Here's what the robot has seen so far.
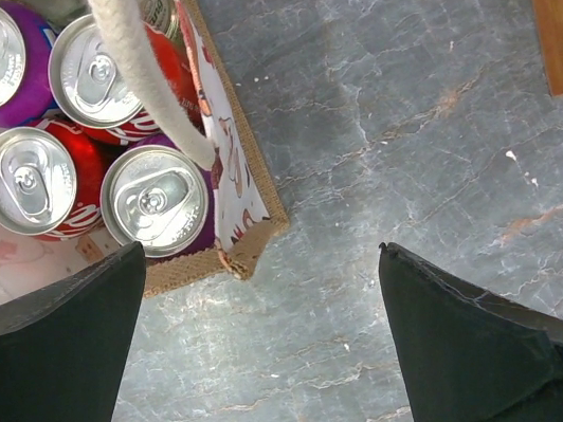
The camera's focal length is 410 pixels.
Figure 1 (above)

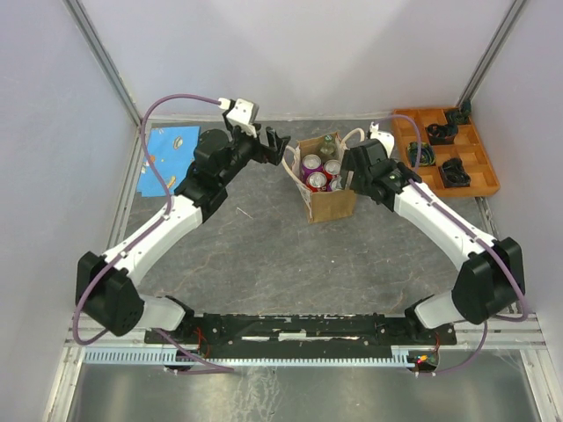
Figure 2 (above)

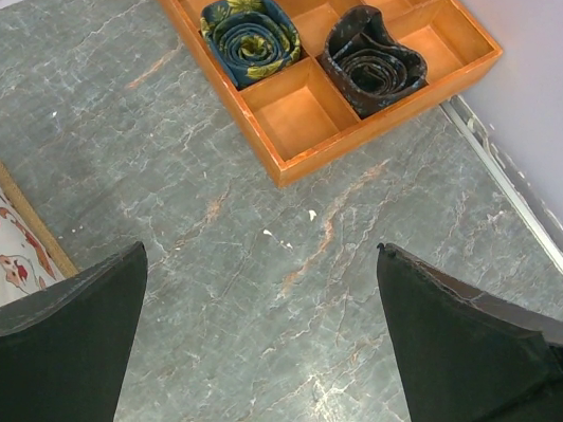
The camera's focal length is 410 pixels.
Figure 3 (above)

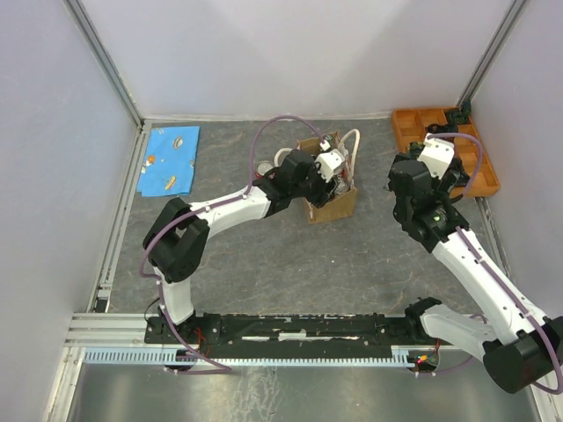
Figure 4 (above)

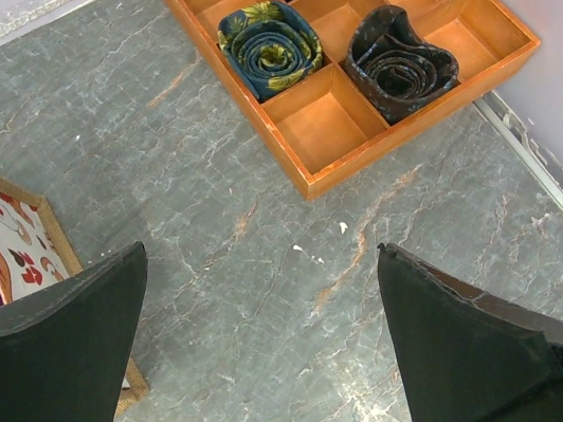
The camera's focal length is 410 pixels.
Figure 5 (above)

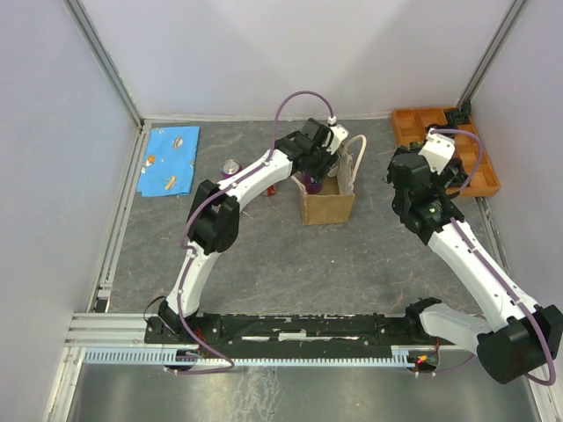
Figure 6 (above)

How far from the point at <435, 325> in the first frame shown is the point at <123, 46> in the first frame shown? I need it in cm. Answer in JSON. {"estimate_cm": 9.4}
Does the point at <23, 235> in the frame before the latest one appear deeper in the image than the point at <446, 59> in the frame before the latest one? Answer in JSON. {"estimate": false}
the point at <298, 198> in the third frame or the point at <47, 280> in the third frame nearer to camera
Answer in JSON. {"estimate": "point at <47, 280> in the third frame"}
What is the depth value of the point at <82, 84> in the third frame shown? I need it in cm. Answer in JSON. {"estimate_cm": 43.4}
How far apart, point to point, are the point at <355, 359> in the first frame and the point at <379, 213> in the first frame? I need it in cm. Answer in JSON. {"estimate_cm": 11.1}
